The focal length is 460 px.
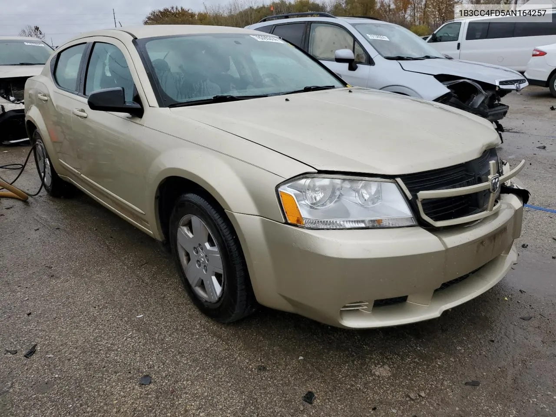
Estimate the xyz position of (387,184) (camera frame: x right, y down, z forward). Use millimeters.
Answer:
(487, -107, 2064)

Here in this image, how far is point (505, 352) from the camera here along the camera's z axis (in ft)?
7.80

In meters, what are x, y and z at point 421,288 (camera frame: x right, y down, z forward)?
(0.64, 0.36, 2.07)

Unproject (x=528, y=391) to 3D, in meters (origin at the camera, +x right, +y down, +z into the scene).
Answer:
(1.14, 0.83, 2.11)

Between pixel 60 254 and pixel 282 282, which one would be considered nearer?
pixel 282 282

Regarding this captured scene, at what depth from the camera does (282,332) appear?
2.60 meters

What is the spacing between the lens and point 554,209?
13.9 ft

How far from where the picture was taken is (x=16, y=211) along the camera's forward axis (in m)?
4.69

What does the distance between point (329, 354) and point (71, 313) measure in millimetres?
1614

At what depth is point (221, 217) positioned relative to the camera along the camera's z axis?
7.77ft

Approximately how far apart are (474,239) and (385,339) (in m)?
0.74

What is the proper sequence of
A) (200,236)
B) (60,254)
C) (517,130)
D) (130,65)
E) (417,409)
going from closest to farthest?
(417,409) → (200,236) → (130,65) → (60,254) → (517,130)

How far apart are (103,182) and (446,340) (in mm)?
2616

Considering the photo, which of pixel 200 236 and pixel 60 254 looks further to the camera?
pixel 60 254

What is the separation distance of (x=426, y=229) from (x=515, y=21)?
1315 centimetres

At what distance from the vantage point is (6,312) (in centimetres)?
290

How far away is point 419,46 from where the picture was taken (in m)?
7.01

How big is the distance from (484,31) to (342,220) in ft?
43.0

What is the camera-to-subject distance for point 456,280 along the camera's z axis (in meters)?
2.33

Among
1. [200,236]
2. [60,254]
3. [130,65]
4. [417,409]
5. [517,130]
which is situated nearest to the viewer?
[417,409]

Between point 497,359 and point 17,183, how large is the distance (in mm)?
5597

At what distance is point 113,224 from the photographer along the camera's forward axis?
4270mm
